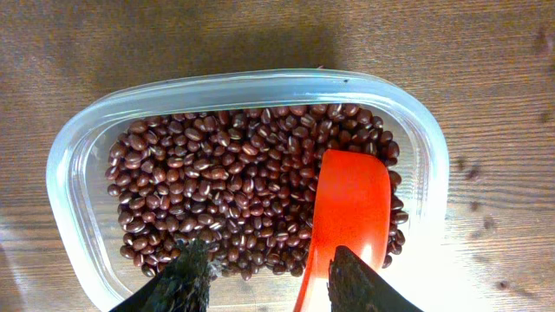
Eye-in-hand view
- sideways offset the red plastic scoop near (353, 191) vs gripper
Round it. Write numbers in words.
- Right by three centimetres
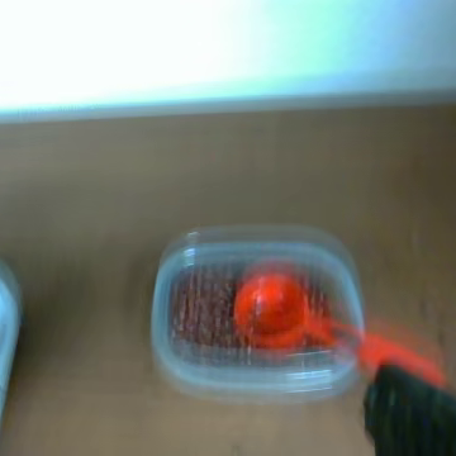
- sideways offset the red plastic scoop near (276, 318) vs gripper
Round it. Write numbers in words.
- Right by eight centimetres
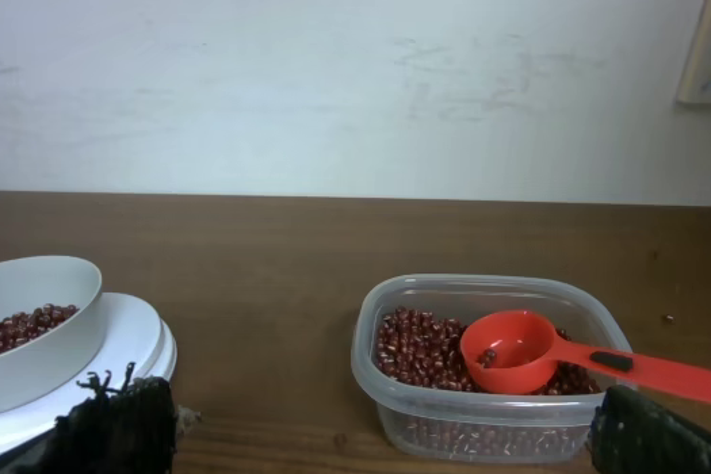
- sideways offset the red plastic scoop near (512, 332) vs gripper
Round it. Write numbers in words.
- Right by eight centimetres
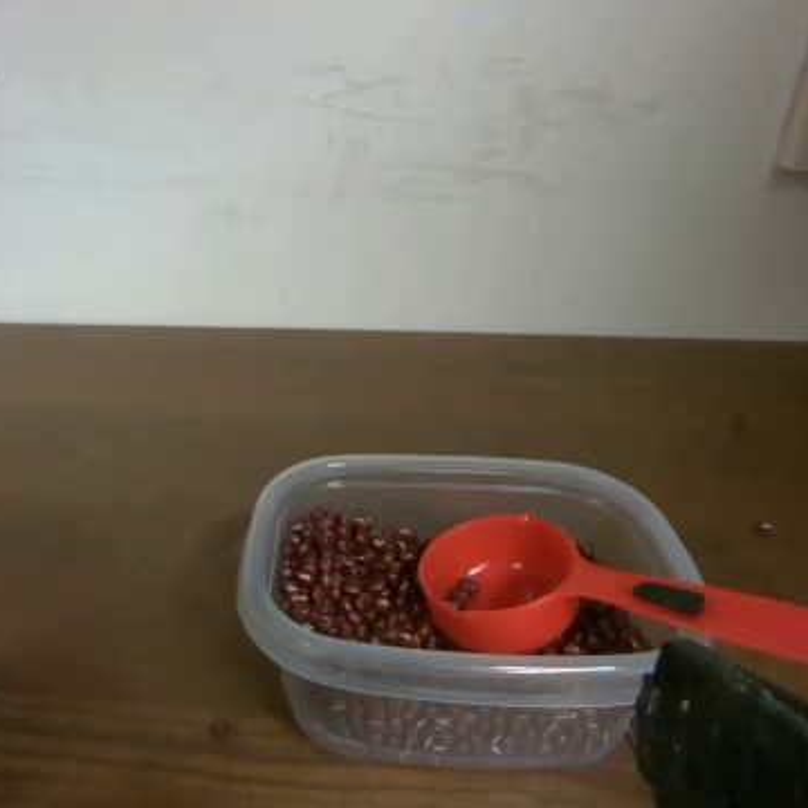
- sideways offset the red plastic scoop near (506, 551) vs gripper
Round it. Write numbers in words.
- Right by eight centimetres
